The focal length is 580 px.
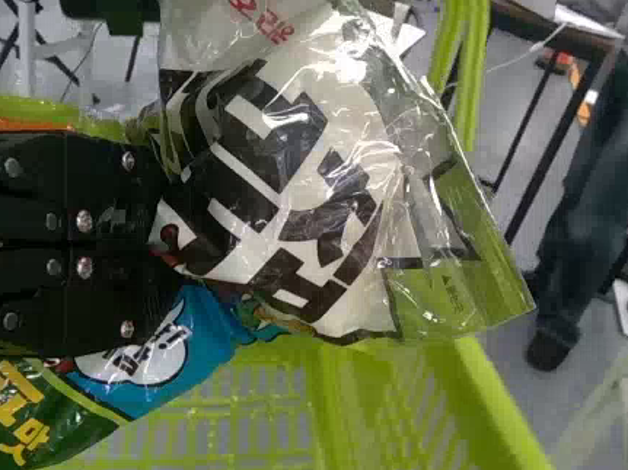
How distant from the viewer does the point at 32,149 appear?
4.62 inches

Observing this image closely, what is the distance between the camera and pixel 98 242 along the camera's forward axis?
136 millimetres

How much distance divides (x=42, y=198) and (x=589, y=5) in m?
2.039

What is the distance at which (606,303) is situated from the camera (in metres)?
2.235

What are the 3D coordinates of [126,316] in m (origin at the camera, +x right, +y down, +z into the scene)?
(-0.046, 0.020, 0.148)

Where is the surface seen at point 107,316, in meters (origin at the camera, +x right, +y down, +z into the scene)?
(-0.048, 0.019, 0.141)

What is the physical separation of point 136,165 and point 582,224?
1869mm

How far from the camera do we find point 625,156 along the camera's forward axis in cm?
159.9

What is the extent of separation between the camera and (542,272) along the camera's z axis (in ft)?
6.848

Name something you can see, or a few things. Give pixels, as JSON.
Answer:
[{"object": "bag", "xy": [297, 173]}]

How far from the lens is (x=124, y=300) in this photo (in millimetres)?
147

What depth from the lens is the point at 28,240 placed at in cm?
11.8

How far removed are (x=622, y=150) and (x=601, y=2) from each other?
522 millimetres

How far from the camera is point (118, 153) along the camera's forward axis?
0.142 metres
